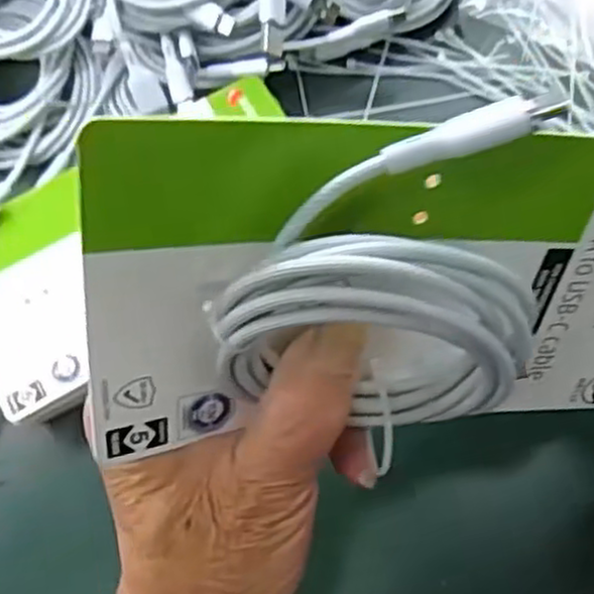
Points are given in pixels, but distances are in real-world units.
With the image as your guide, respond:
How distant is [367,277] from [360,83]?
0.269m

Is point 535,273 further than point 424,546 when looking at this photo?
No

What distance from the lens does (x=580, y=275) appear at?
21.9 cm

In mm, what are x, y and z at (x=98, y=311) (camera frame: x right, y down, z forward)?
(-48, 4, 183)

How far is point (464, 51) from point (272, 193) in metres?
0.267

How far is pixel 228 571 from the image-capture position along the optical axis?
213mm

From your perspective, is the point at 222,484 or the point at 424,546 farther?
the point at 424,546

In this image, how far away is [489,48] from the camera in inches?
15.85

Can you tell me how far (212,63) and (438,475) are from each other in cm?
23.8

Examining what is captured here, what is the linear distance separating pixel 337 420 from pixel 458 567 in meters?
0.188

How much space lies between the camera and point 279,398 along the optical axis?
8.03 inches

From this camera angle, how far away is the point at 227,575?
21.3cm

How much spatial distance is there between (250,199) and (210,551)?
4.05 inches

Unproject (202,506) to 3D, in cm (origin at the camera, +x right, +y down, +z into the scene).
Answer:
(-2.7, 6.1, 21.2)

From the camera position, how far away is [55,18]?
1.316 ft

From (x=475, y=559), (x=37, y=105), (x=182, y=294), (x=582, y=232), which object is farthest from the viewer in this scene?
(x=37, y=105)

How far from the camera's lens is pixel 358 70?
1.342 feet

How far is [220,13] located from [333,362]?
22.8 cm

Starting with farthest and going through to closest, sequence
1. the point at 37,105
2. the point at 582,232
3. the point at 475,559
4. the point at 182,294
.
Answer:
the point at 37,105
the point at 475,559
the point at 582,232
the point at 182,294

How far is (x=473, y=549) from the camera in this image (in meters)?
0.350

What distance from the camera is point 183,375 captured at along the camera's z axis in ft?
0.669

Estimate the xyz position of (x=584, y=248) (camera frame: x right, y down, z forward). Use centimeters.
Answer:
(8.4, -1.4, 21.2)

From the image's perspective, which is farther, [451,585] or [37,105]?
[37,105]
